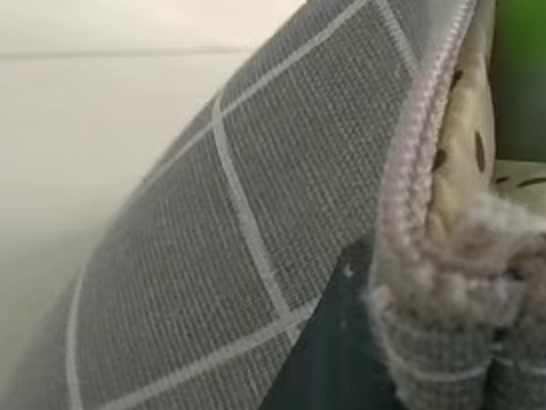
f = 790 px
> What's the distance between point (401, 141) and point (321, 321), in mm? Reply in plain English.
distance from point (401, 141) to point (321, 321) is roughly 18 millimeters
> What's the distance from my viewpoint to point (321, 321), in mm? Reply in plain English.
The estimated depth of point (321, 321) from the camera is 71 millimeters.
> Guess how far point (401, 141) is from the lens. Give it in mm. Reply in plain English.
Point (401, 141) sits 70 millimeters from the camera.
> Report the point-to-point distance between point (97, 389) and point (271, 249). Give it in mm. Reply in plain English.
Straight-line distance, point (97, 389) to point (271, 249): 35 millimeters.
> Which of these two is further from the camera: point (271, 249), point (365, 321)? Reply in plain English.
Between point (271, 249) and point (365, 321), the one lying at greater depth is point (271, 249).
